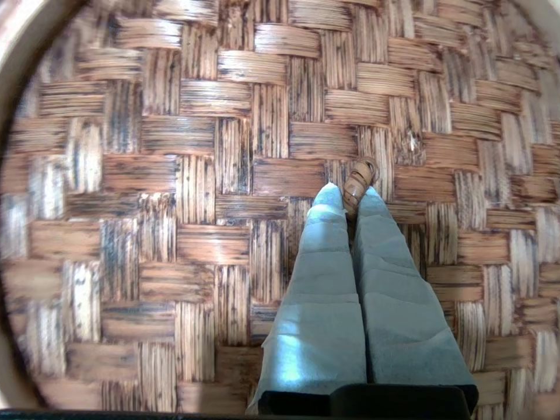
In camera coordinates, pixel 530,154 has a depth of 14.9 centimeters.
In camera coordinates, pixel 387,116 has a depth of 14.5 centimeters.
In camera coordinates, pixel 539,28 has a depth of 15.5 centimeters.
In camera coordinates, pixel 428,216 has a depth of 14.5 centimeters.
